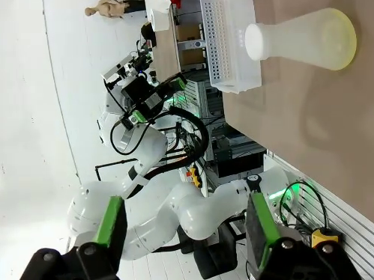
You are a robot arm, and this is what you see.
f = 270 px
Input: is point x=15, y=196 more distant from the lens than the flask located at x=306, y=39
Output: Yes.
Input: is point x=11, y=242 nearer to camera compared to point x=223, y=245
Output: No.
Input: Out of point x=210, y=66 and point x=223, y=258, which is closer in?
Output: Point x=210, y=66.
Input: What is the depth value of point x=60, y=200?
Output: ~4.15 metres.
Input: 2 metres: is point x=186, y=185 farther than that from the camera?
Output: No.
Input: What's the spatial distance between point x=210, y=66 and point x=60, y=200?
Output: ~4.18 metres.
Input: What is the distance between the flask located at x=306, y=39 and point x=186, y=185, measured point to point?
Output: ~0.63 metres.
